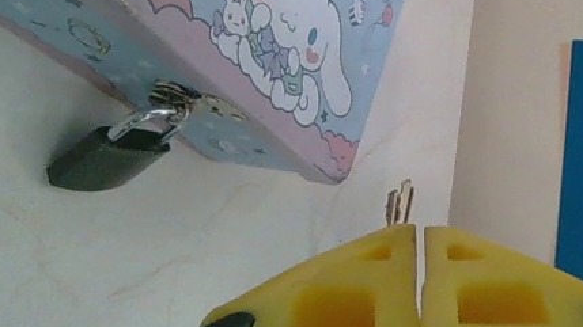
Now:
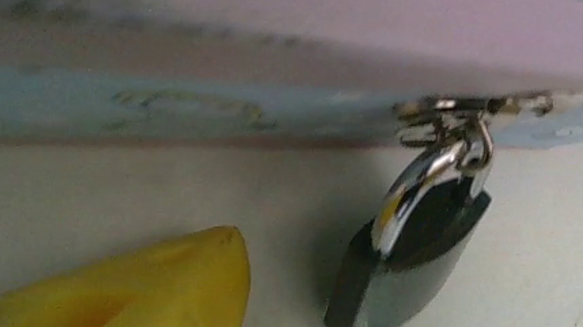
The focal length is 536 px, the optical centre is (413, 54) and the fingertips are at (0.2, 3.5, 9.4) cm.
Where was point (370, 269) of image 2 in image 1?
[102, 142]
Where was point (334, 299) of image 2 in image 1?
[63, 157]
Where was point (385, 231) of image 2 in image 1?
[117, 129]
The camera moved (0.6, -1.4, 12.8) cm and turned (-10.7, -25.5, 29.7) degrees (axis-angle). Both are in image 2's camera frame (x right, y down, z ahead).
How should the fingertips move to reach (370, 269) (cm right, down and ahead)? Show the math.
Same point in image 1: (102, 142)
Lens distortion: small
With the camera's turn undone = (102, 142) rotated by (10.7, 25.5, -29.7) degrees = (411, 105)
Parallax in y = 105 - 269 = -164 px
Pixels from centre = 105 - 54 = 51 px
Depth = (focal length * move down - pixels from centre * move ahead) / parallax = (536 * (-1.4) - 51 * 12.8) / (-164) = (-750.4 - 652.8) / (-164) = -1403.2 / (-164) = 8.6 cm
Right of the camera = (x - centre x) * depth / focal length = (370 - 413) * 8.6 / 536 = -0.7 cm
Down from the camera = (y - centre y) * depth / focal length = (269 - 54) * 8.6 / 536 = 3.4 cm
From the fingertips = (right, down, depth) - fingertips = (-0.7, 3.4, 8.6) - (0.2, 3.5, 9.4) = (-0.9, -0.1, -0.8) cm
Would closing now pinch that exact spot? yes
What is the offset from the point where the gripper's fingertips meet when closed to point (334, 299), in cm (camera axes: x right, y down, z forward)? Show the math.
Same point in image 1: (63, 157)
Lens distortion: small
With the camera's turn undone = (63, 157) rotated by (10.7, 25.5, -29.7) degrees = (393, 129)
Parallax in y = 129 - 299 = -170 px
Pixels from centre = 129 - 54 = 75 px
Depth = (focal length * move down - pixels from centre * move ahead) / parallax = (536 * (-1.4) - 75 * 12.8) / (-170) = (-750.4 - 960) / (-170) = -1710.4 / (-170) = 10.1 cm
Right of the camera = (x - centre x) * depth / focal length = (334 - 413) * 10.1 / 536 = -1.5 cm
Down from the camera = (y - centre y) * depth / focal length = (299 - 54) * 10.1 / 536 = 4.6 cm
From the fingertips = (right, down, depth) - fingertips = (-1.5, 4.6, 10.1) - (0.2, 3.5, 9.4) = (-1.7, 1.1, 0.7) cm
Would closing now pinch that exact spot? maybe
